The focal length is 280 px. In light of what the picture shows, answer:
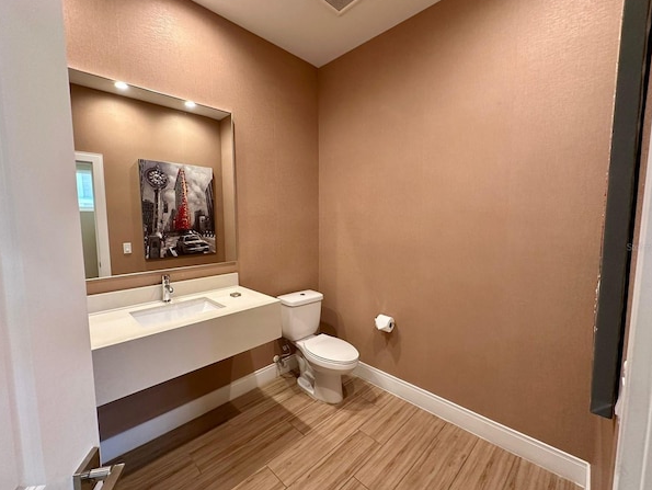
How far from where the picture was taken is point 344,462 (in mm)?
1579

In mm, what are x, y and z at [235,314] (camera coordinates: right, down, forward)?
(-503, 380, 1524)

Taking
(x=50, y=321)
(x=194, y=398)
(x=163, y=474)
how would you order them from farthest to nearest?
1. (x=194, y=398)
2. (x=163, y=474)
3. (x=50, y=321)

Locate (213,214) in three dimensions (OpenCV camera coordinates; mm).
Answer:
(-806, -217, 1969)

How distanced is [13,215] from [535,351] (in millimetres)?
2089

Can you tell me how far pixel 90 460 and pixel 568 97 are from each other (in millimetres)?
2198

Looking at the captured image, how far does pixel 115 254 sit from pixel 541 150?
2.41m

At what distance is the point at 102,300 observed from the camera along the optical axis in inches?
59.3

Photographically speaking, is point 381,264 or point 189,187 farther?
point 381,264

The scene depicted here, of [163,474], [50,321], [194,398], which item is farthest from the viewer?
[194,398]

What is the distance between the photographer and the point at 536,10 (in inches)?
58.6

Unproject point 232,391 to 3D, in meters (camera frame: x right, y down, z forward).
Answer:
(-0.70, 1.10, 2.07)

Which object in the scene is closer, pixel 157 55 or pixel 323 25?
pixel 157 55

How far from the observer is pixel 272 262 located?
2.31m

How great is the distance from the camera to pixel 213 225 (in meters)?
1.97

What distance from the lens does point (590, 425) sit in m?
1.45

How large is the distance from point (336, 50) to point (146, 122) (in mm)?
1568

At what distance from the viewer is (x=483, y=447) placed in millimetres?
1713

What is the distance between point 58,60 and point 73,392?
0.56 m

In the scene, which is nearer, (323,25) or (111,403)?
(111,403)

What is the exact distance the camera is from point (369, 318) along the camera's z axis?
232cm

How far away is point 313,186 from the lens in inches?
101

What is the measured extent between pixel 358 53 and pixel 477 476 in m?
2.89
